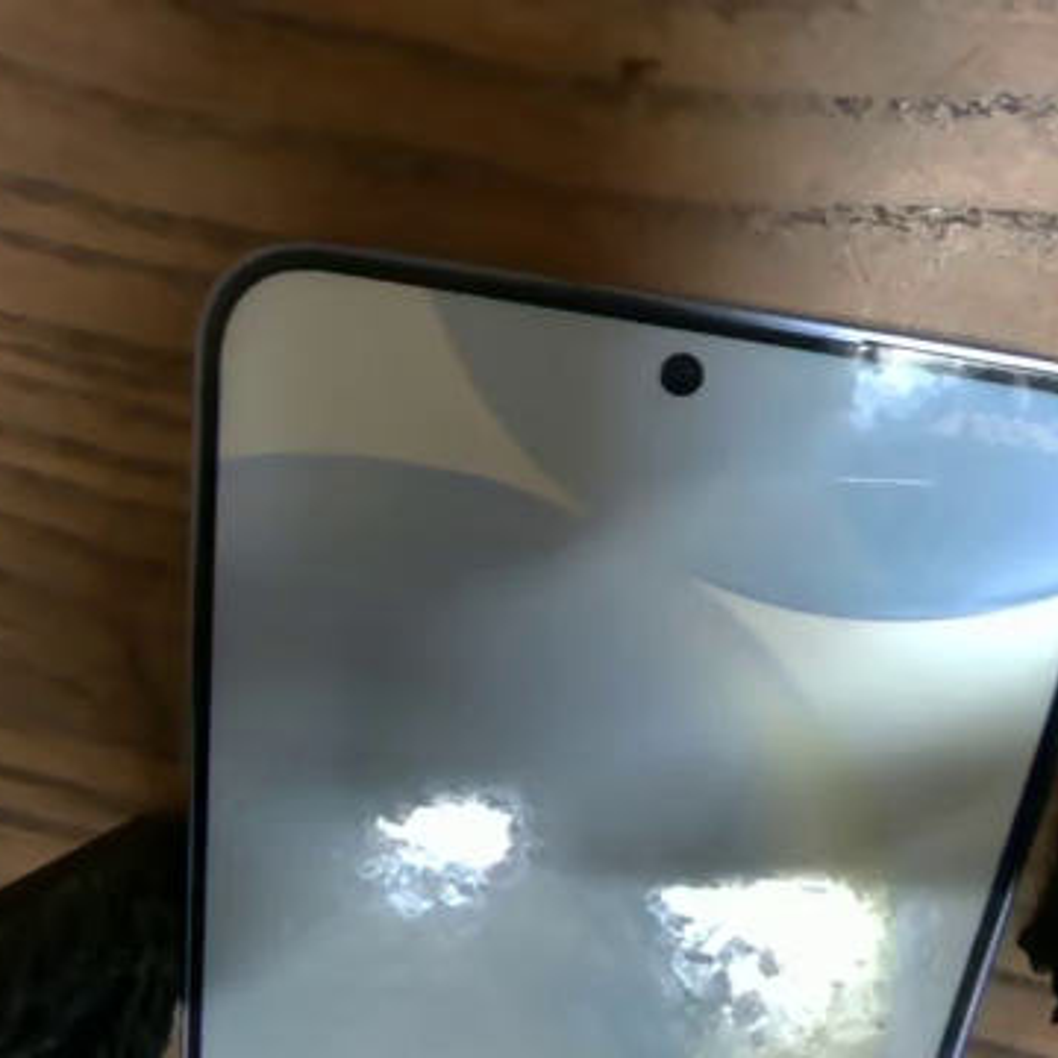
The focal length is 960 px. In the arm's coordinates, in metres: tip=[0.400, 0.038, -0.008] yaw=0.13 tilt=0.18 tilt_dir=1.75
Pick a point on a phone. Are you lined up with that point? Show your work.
Phone: at (639, 648)
Spot straight below the gripper: (630, 868)
Error right in the image ≈ 0.001 m
Error up in the image ≈ 0.027 m
Image right, in the arm's axes = (cos(yaw), sin(yaw)) = (cos(0.13), sin(0.13)) = (0.992, 0.130)
Image up, in the arm's axes = (-sin(yaw), cos(yaw)) = (-0.130, 0.992)
Move = error right × image right + error up × image up = 0.001 × (0.992, 0.130) + 0.027 × (-0.130, 0.992) = (-0.003, 0.027) m
New position = tip + move = (0.400, 0.038) + (-0.003, 0.027) = (0.397, 0.065) m
Length of the move = √((-0.003)² + 0.027²) = 0.027 m
Lined up (within 0.02 m)? 0.027 ≥ 0.02, so no
